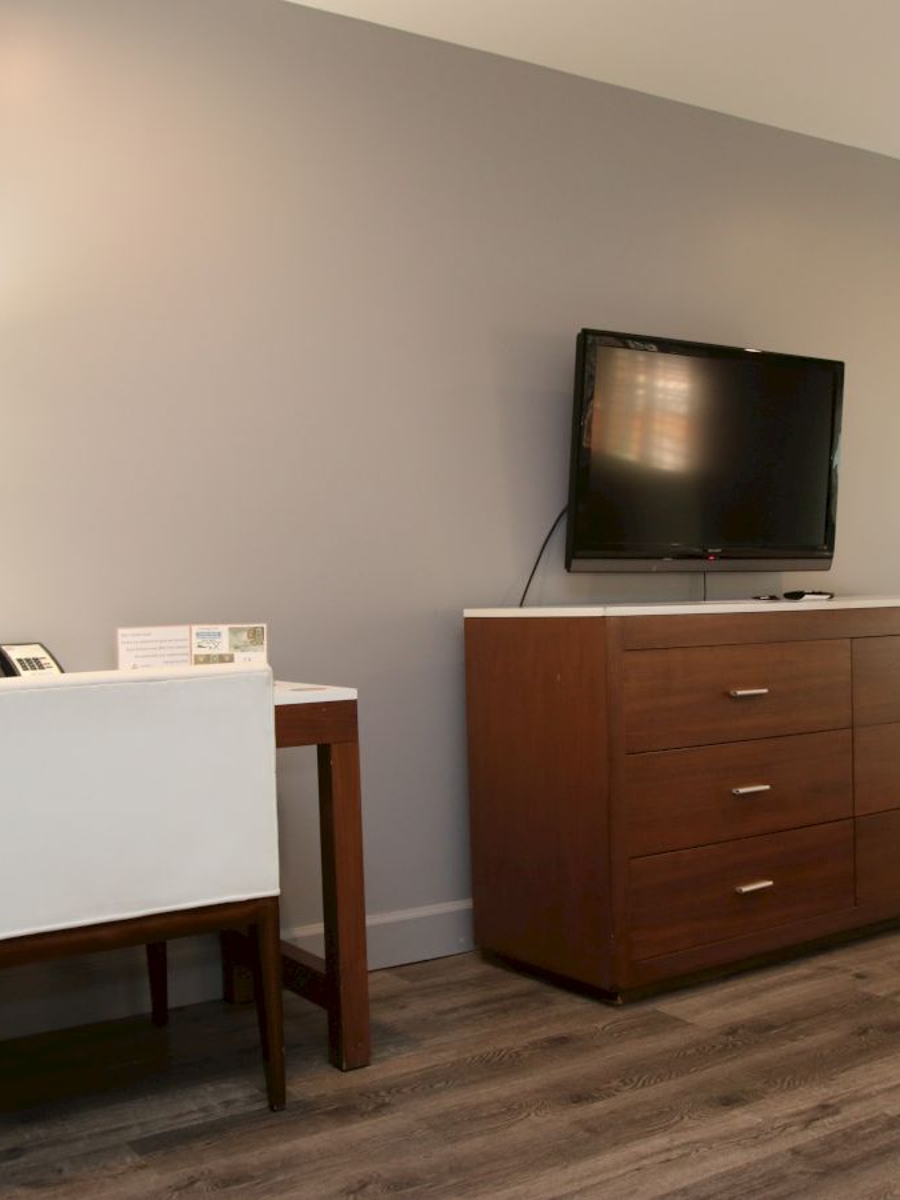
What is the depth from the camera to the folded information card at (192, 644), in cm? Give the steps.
Edge pixels: (116, 649), (267, 643)
True size parallel to the image plane ≈ 32.4 cm
Apparent size = √((267 - 116)² + (649 - 643)²) = 151 px
Focal length ≈ 1310 px
Distance = focal length × true size / apparent size = 1310 × 32.4 / 151 = 281.1 cm
